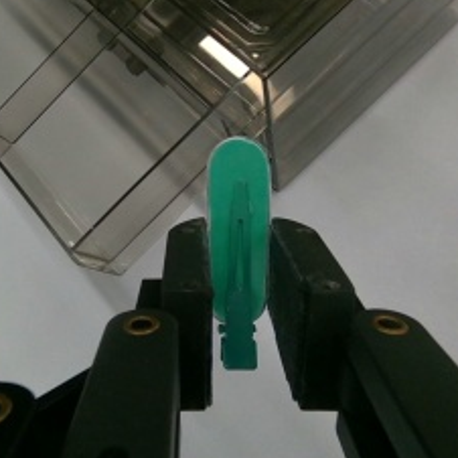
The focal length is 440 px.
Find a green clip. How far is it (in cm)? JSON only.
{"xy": [238, 167], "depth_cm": 9.4}
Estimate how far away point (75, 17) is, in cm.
28.7
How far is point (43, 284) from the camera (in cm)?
24.3
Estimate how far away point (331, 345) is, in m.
0.08
